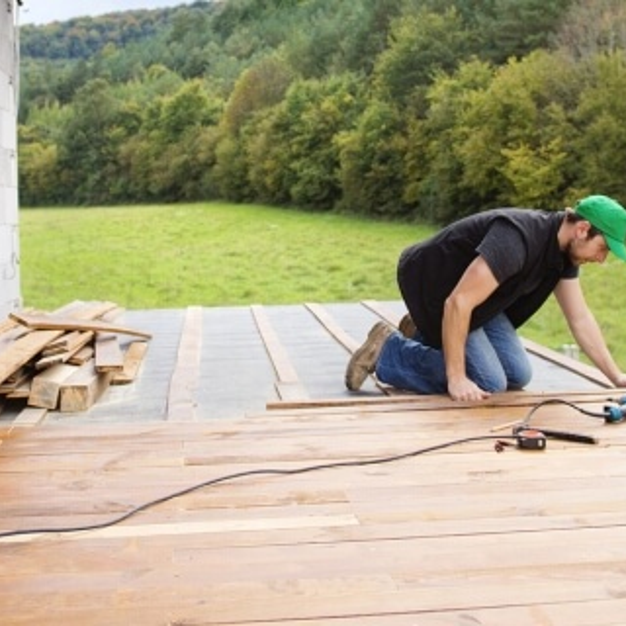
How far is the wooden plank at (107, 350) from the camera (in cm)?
478.9
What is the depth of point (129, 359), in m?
5.082
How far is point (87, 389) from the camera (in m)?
3.975
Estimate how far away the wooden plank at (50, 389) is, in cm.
391.5
